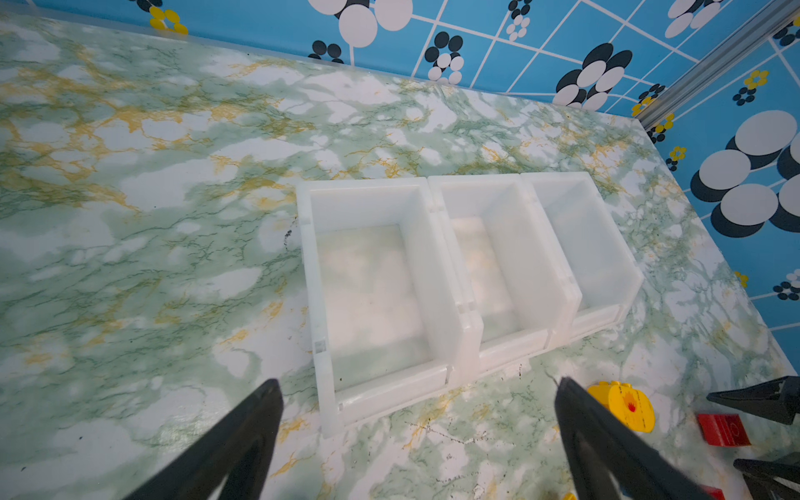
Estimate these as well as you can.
Estimate the actual length of the small red two-stud plastic brick located at 723,429.
A: 5.0 cm
B: 10.6 cm
=> A
Report the depth value at the small red two-stud plastic brick located at 723,429.
A: 339.6 cm
B: 34.3 cm
C: 158.2 cm
D: 73.7 cm
=> B
